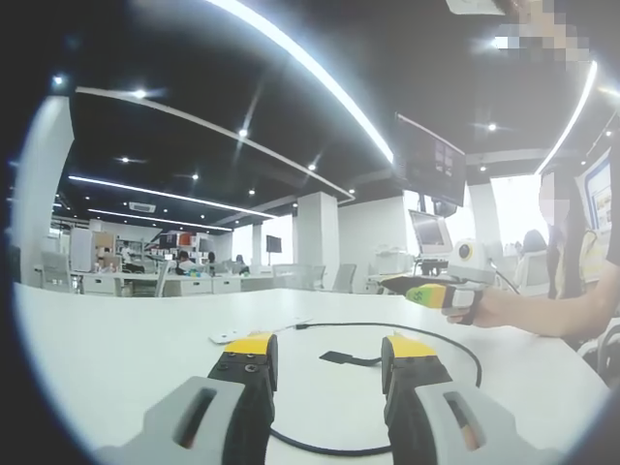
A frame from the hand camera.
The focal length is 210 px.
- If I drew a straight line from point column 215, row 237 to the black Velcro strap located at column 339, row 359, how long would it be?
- Roughly 6.79 meters
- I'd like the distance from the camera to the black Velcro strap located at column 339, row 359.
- Roughly 0.28 meters
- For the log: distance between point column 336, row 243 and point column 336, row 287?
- Roughly 2.11 meters
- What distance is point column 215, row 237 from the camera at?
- Roughly 6.01 meters
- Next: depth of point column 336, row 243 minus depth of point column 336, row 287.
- Roughly 2.05 meters
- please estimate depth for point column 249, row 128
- Roughly 2.52 meters
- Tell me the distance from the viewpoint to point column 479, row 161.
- Roughly 3.06 meters
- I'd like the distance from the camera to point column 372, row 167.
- Roughly 3.80 meters
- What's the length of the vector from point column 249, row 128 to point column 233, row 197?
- Roughly 2.59 meters
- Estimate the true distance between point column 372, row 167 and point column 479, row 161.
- Roughly 2.31 meters
